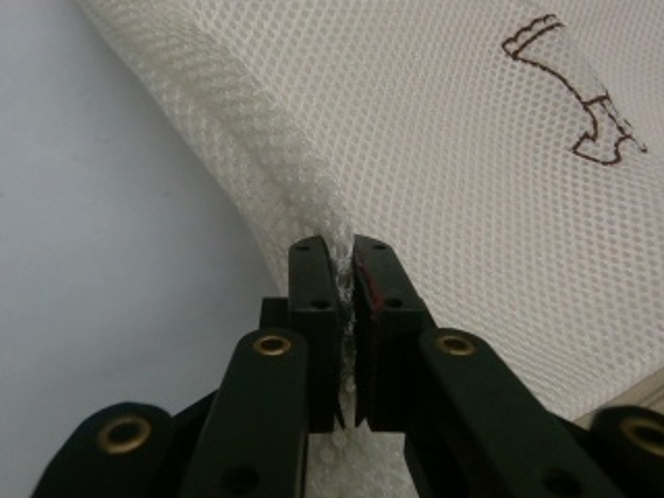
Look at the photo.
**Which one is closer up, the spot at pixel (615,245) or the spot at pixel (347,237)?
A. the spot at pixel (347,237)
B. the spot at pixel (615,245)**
A.

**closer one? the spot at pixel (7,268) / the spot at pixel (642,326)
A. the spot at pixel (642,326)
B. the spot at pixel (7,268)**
B.

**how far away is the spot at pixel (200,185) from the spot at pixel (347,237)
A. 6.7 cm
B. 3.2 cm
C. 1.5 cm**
A.

